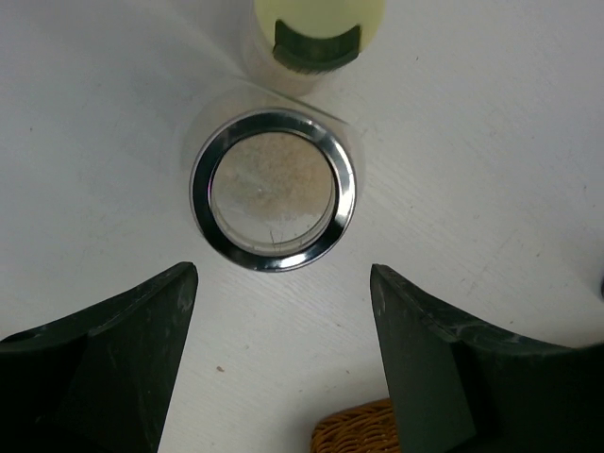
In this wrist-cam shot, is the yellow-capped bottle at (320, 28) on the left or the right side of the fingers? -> right
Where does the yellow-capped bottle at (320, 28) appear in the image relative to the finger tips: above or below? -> above
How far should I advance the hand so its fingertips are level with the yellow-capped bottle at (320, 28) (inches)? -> 2
